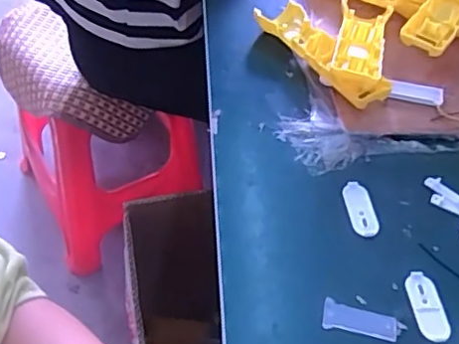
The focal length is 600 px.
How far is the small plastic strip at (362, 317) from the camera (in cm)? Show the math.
Edges: (322, 311), (400, 335)
Real size ~ 5.5 cm
Size in pixels = sqrt((400 - 322)**2 + (335 - 311)**2) = 82 px
Distance = focal length * real size / size in pixels = 600 * 5.5 / 82 = 40.2 cm
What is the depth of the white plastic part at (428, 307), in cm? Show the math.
Edges: (413, 271), (440, 343)
Real size ~ 5.3 cm
Size in pixels = sqrt((440 - 413)**2 + (343 - 271)**2) = 77 px
Distance = focal length * real size / size in pixels = 600 * 5.3 / 77 = 41.3 cm
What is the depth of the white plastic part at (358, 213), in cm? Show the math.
Edges: (351, 181), (369, 238)
Real size ~ 4.8 cm
Size in pixels = sqrt((369 - 351)**2 + (238 - 181)**2) = 60 px
Distance = focal length * real size / size in pixels = 600 * 4.8 / 60 = 48.0 cm
